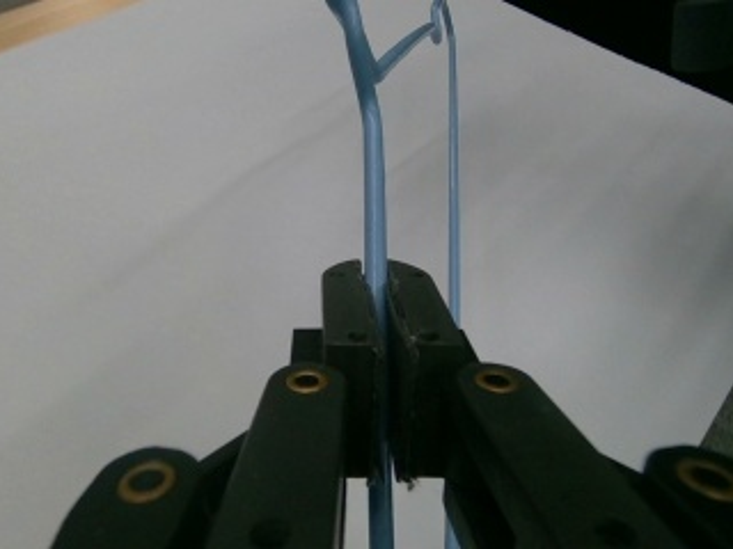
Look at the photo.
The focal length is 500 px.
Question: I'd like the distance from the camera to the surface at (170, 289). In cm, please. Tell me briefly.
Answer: Approximately 25.0 centimeters.

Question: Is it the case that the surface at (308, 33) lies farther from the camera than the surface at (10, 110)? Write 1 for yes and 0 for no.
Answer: 1

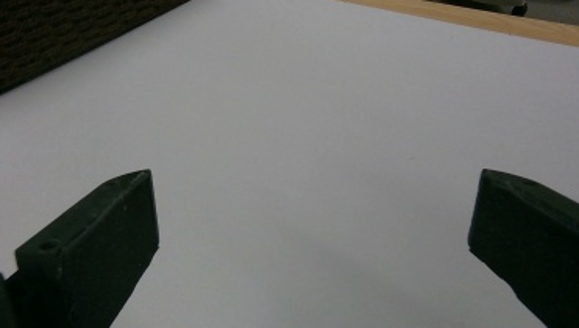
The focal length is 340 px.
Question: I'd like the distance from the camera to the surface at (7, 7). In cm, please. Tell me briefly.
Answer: Approximately 33.4 centimeters.

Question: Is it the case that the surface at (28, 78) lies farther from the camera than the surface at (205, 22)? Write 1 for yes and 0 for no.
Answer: 0

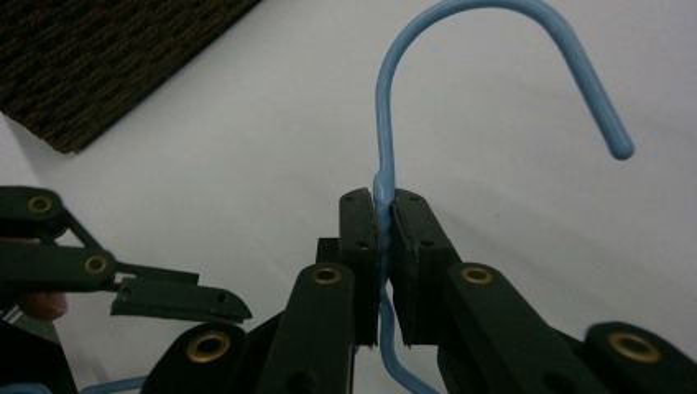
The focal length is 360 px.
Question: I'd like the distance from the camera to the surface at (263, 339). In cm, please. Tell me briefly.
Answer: Approximately 6.3 centimeters.

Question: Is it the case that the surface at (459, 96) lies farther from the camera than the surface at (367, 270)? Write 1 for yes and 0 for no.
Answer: 1

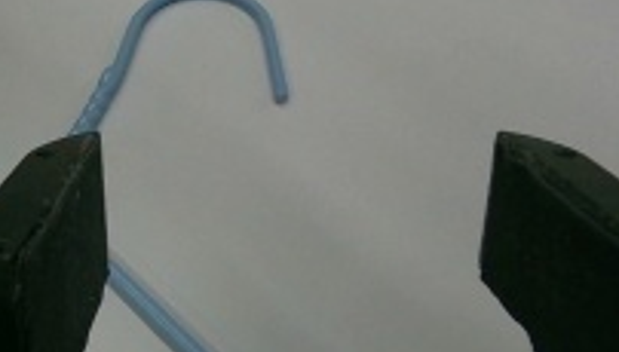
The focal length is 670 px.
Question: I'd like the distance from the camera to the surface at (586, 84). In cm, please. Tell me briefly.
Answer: Approximately 21.3 centimeters.

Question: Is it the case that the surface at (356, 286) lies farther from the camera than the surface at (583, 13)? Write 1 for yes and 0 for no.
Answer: 0

